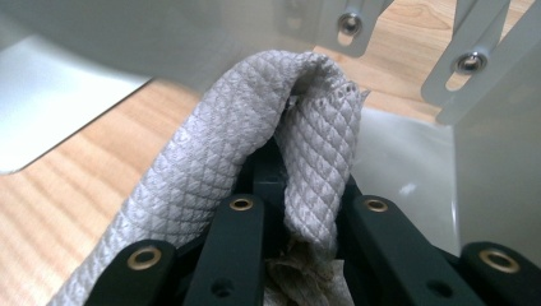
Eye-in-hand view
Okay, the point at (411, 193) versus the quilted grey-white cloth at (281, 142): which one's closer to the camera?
quilted grey-white cloth at (281, 142)
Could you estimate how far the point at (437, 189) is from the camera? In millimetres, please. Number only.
119
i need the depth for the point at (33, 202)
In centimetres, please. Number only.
11.6
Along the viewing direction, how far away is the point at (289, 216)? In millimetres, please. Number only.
77
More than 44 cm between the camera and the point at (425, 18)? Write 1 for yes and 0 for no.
0
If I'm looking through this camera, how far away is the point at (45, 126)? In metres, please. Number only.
0.135
